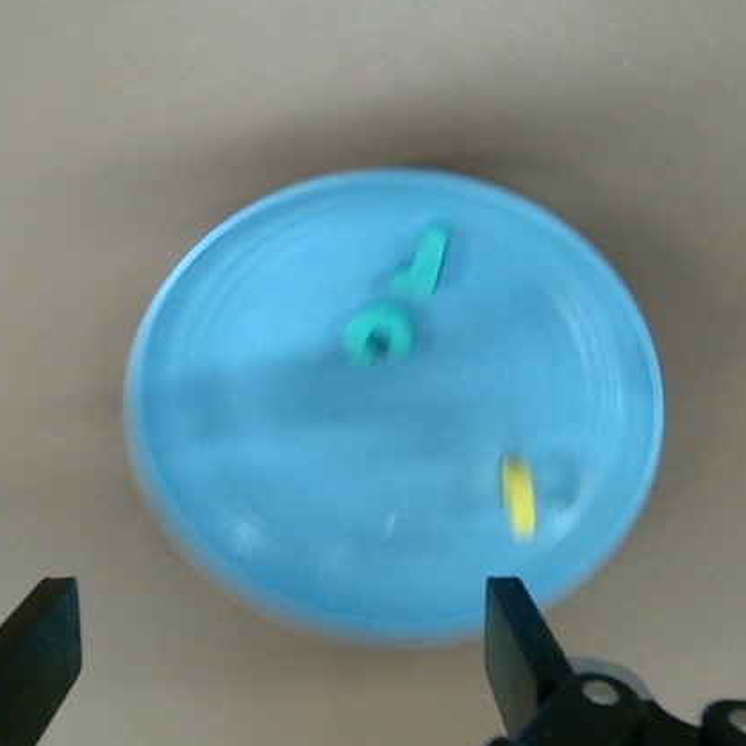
The range from the camera to the blue plate is 0.291 m.
The blue plate measures 0.194 m across.
